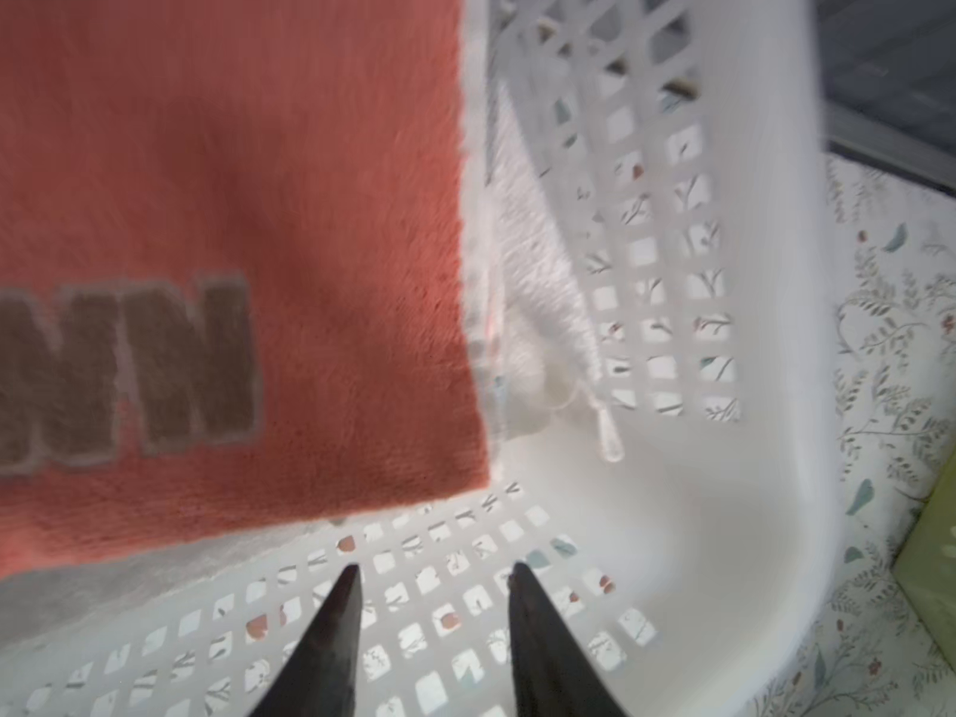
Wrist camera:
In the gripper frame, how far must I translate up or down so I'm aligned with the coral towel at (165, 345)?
Should be 5.1 cm up.
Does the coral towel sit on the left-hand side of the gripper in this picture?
Yes.
